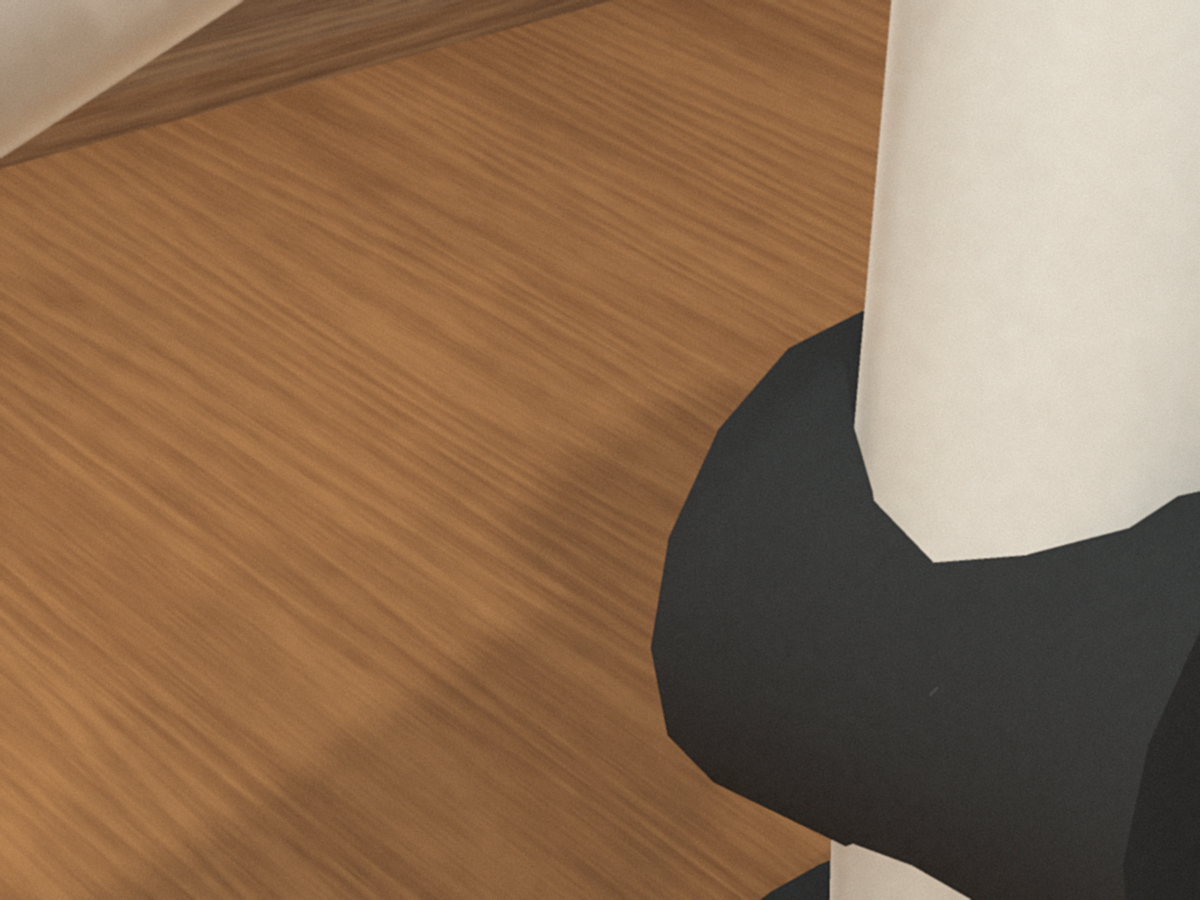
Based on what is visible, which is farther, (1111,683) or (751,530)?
(751,530)

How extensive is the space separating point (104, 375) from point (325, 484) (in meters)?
0.10

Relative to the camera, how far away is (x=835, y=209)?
3.767 ft

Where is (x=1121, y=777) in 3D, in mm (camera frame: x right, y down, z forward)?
(90, 56, 605)

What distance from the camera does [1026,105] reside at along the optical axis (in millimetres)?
594

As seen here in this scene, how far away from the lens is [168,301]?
3.581 ft

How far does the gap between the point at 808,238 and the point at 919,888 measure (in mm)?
488

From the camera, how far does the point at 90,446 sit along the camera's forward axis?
1.01 m

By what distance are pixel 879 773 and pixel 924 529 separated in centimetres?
4.6

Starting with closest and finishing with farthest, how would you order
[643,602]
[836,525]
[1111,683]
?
[1111,683], [836,525], [643,602]

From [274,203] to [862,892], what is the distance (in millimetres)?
530

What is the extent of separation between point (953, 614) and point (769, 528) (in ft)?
0.14

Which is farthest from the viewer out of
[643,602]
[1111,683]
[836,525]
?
[643,602]

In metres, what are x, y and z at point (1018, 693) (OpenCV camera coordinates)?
(0.073, 0.043, 0.617)

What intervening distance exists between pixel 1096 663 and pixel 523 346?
1.537ft

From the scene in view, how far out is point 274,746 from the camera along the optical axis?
865 mm

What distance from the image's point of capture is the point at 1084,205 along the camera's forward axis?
597 millimetres

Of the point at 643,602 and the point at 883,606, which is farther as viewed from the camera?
the point at 643,602

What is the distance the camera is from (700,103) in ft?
4.03

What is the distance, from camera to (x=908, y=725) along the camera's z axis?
2.081ft

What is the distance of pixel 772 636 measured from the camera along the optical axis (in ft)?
2.14

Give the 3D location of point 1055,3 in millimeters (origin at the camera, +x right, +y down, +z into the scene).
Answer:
(76, -74, 585)
